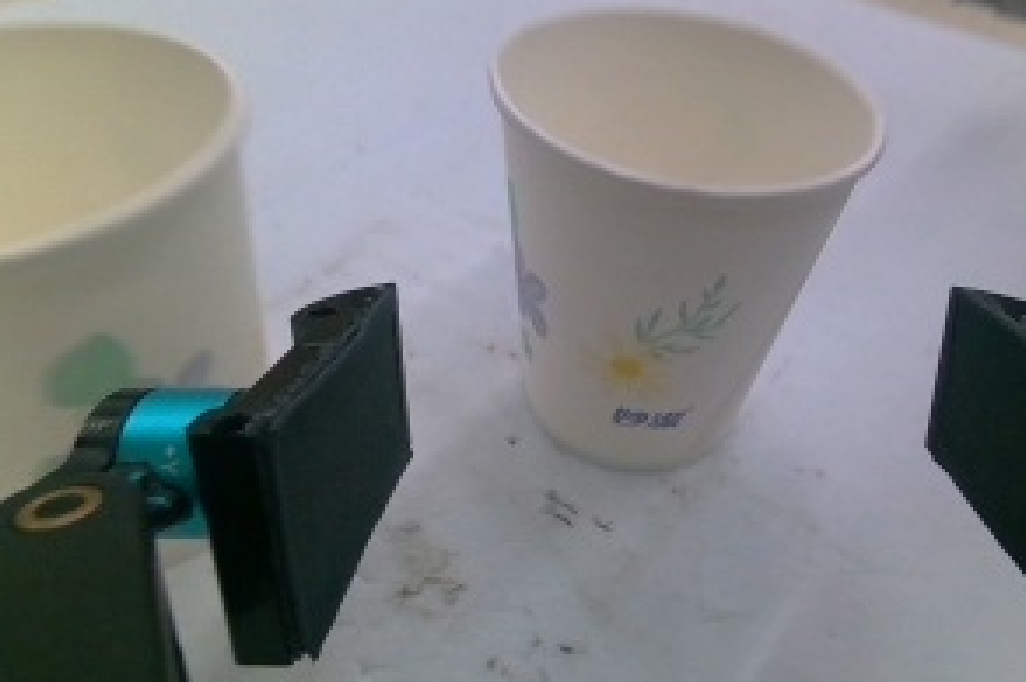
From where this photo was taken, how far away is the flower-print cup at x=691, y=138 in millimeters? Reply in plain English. Roughly 168 millimetres.
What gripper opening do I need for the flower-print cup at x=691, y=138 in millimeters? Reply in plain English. Something like 58 millimetres.
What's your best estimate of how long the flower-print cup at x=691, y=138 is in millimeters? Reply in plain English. 91 millimetres.
